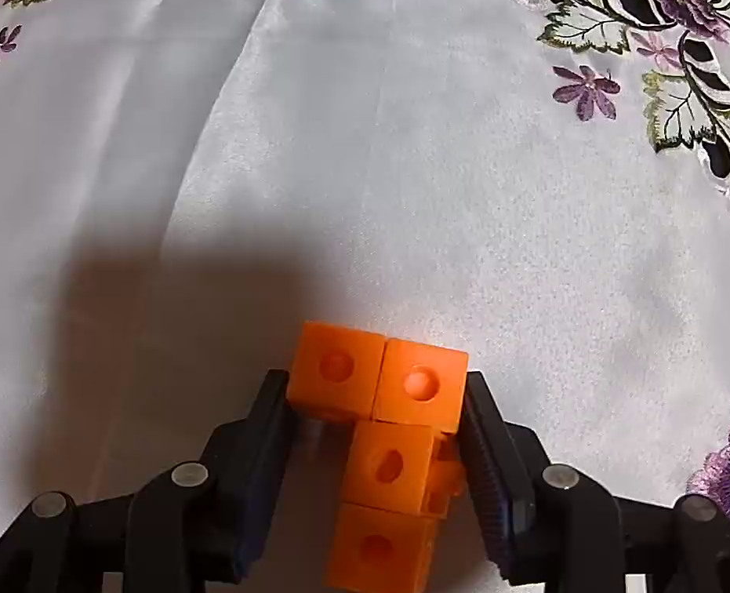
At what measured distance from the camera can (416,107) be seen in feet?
0.51

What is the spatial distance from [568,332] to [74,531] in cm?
13.2

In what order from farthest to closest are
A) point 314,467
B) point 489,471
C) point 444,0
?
point 444,0, point 314,467, point 489,471

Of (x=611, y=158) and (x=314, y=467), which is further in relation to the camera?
(x=611, y=158)

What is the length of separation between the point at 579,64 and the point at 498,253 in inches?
3.78

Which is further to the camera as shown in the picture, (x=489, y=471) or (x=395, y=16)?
(x=395, y=16)

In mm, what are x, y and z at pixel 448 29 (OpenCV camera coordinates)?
(33, -105, 167)

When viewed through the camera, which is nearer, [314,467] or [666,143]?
[314,467]

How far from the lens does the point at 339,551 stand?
0.324 ft

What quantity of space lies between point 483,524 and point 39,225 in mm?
157

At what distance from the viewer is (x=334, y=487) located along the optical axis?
11.7cm

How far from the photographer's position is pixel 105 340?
4.95 inches

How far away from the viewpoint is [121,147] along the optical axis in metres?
0.15

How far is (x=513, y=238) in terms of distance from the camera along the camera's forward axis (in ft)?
0.46

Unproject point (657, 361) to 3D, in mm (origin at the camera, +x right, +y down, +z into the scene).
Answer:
(90, 22, 130)

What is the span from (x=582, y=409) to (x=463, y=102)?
0.11 metres

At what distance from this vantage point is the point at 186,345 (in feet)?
0.42

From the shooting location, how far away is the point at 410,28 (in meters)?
0.17

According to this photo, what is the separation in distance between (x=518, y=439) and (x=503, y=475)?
0.047 ft

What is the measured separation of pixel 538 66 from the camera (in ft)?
0.54

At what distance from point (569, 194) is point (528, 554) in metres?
0.12

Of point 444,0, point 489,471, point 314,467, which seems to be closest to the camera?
point 489,471

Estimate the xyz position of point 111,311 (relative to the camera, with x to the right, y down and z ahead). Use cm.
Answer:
(-7.5, 0.5, 12.9)
